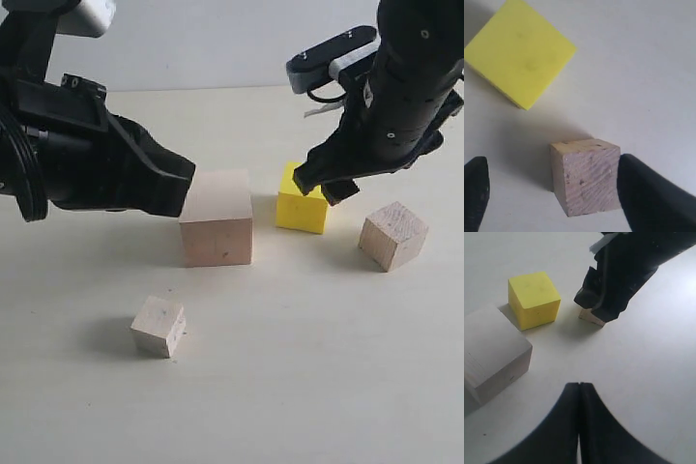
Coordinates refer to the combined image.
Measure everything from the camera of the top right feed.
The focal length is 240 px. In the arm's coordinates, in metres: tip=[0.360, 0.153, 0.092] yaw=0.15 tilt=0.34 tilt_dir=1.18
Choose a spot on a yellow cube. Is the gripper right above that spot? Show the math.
Yellow cube: at (517, 50)
Spot straight below the gripper: (529, 133)
Error right in the image ≈ -0.016 m
Error up in the image ≈ 0.068 m
Image right, in the arm's axes = (cos(yaw), sin(yaw)) = (cos(0.15), sin(0.15)) = (0.989, 0.149)
Image up, in the arm's axes = (-sin(yaw), cos(yaw)) = (-0.149, 0.989)
Move = error right * image right + error up * image up = -0.016 * (0.989, 0.149) + 0.068 * (-0.149, 0.989) = (-0.026, 0.065) m
Goal = tip + move = (0.360, 0.153) + (-0.026, 0.065) = (0.334, 0.218) m
Length of the move = sqrt((-0.026)^2 + 0.065^2) = 0.070 m
Lined up (within 0.02 m)? 0.070 >= 0.02, so no
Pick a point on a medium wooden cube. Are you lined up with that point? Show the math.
Medium wooden cube: at (588, 181)
Spot straight below the gripper: (529, 133)
Error right in the image ≈ 0.041 m
Error up in the image ≈ -0.028 m
Image right, in the arm's axes = (cos(yaw), sin(yaw)) = (cos(0.15), sin(0.15)) = (0.989, 0.149)
Image up, in the arm's axes = (-sin(yaw), cos(yaw)) = (-0.149, 0.989)
Move = error right * image right + error up * image up = 0.041 * (0.989, 0.149) + (-0.028) * (-0.149, 0.989) = (0.045, -0.022) m
Goal = tip + move = (0.360, 0.153) + (0.045, -0.022) = (0.405, 0.131) m
Length of the move = sqrt(0.045^2 + (-0.022)^2) = 0.050 m
Lined up (within 0.02 m)? 0.050 >= 0.02, so no
